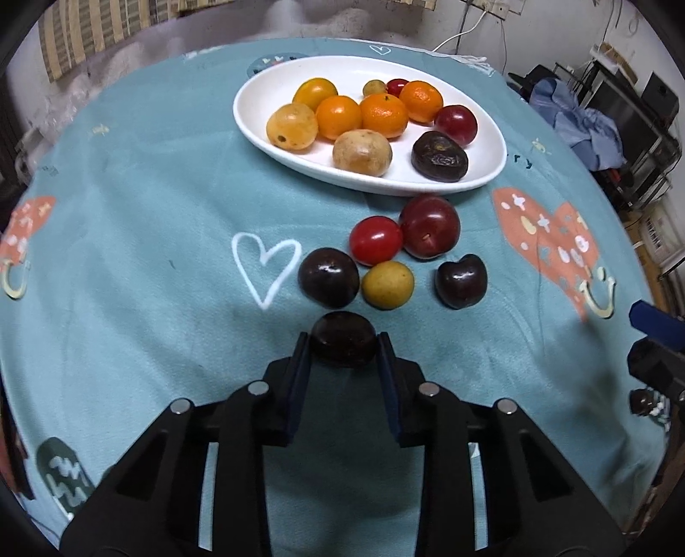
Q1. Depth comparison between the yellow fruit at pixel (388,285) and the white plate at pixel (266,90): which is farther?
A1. white plate

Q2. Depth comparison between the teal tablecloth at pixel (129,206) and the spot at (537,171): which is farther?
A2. spot at (537,171)

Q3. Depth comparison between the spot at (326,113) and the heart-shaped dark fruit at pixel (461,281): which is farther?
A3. spot at (326,113)

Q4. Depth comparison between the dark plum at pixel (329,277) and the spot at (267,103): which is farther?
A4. spot at (267,103)

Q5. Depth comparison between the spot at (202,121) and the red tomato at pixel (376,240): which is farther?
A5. spot at (202,121)

